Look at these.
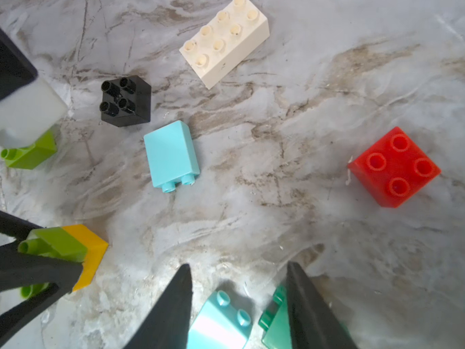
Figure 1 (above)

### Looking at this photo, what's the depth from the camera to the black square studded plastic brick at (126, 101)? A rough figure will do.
0.17 m

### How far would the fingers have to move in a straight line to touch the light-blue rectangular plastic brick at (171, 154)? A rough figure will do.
0.10 m

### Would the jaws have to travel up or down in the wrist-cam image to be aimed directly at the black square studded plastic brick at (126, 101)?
up

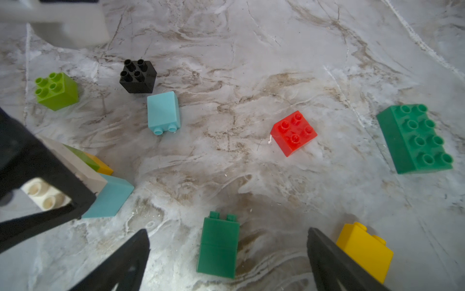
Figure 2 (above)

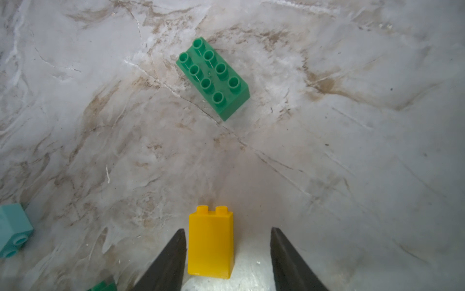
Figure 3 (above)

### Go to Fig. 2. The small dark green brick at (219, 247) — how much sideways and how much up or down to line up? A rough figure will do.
left 0.01 m, down 0.04 m

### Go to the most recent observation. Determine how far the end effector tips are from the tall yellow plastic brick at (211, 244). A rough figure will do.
0.03 m

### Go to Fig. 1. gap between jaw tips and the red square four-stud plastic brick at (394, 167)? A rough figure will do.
0.10 m

